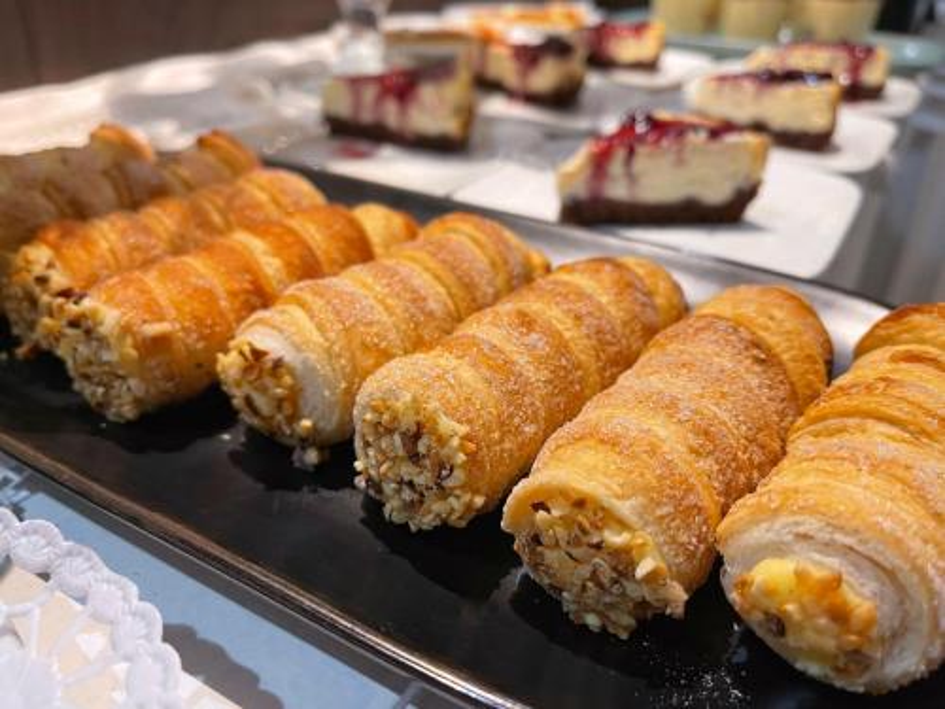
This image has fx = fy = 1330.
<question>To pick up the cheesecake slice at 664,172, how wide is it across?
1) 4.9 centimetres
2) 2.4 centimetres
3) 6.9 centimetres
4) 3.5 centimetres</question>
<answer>1</answer>
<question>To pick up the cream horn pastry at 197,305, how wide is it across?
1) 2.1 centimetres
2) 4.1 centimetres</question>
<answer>2</answer>
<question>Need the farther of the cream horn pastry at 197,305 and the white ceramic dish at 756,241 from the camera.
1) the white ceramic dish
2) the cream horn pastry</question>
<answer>1</answer>
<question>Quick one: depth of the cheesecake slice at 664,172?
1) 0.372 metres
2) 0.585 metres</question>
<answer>2</answer>
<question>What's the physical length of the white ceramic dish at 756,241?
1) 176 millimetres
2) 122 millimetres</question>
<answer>1</answer>
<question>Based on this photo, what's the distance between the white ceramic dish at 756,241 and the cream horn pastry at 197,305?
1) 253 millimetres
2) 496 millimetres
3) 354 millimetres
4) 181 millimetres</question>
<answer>1</answer>
